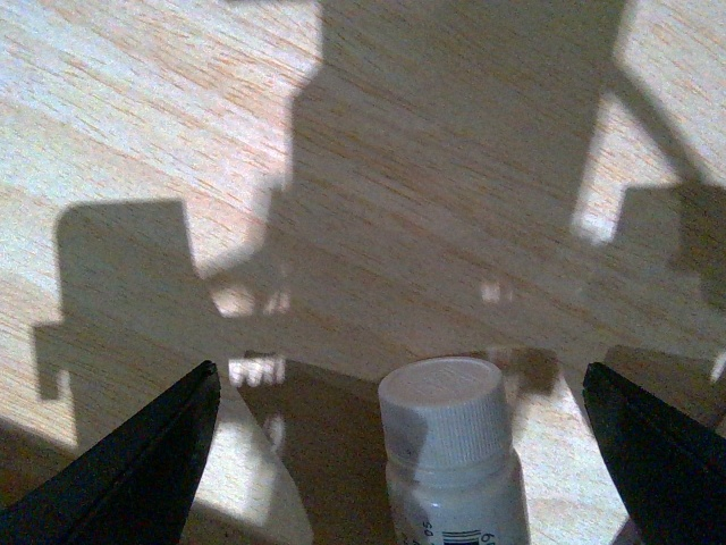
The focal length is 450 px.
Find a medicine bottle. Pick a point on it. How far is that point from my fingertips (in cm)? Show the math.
Where the fingertips would meet: at (398, 379), depth ~ 10.0 cm
Medicine bottle: at (444, 413), depth ~ 9.3 cm
Ahead = object depth - fingertip depth = 9.3 - 10.0 = -0.7 cm
Right of the fingertips ~ 0.9 cm
Down from the fingertips ~ 0.5 cm
Straight-line distance = sqrt(ahead**2 + right**2 + down**2) = sqrt((-0.7)**2 + 0.9**2 + 0.5**2) = 1.2 cm
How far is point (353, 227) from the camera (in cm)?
11.2
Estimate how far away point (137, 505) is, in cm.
7.1
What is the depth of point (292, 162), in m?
0.109
